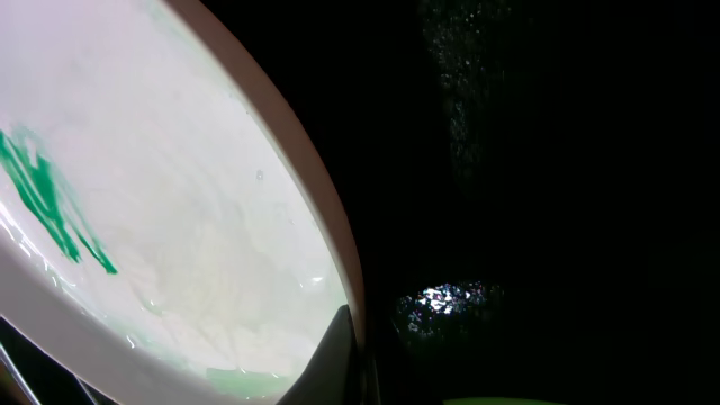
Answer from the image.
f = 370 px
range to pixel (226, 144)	9.4 centimetres
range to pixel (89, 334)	17.1 centimetres
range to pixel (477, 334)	9.9 centimetres
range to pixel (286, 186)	9.0 centimetres
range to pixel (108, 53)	9.7 centimetres
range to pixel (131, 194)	12.6 centimetres
